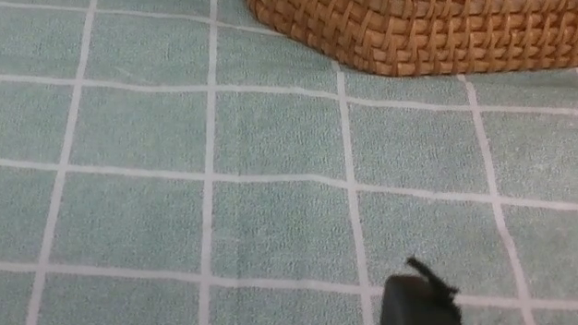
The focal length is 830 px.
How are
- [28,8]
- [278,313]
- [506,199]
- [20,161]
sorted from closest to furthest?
1. [278,313]
2. [20,161]
3. [506,199]
4. [28,8]

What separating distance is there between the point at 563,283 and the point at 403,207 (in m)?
0.052

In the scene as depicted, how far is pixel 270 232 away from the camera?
10.27 inches

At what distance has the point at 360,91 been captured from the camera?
311 millimetres

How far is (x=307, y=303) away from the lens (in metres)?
0.246

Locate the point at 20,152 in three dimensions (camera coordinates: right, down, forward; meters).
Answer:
(-0.087, -0.003, 0.265)

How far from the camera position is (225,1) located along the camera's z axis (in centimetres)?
33.6

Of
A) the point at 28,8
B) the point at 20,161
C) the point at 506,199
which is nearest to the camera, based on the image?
the point at 20,161

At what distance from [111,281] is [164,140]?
0.059 m

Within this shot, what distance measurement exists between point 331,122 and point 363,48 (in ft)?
0.104

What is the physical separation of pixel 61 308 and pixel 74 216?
0.033 meters

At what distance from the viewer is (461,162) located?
0.294 m

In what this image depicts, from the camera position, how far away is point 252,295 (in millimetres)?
244

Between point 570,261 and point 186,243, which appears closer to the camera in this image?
point 186,243

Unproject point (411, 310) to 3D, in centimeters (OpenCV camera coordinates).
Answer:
(1.5, 1.8, 10.4)

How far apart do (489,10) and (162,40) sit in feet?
0.391

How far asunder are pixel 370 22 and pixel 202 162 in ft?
0.264

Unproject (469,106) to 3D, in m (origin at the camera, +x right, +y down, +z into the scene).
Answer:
(0.065, -0.021, 0.315)

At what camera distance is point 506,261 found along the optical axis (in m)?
0.269

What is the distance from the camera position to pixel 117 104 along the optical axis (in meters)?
0.287

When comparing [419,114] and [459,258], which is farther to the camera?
[419,114]

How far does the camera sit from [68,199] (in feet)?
0.838
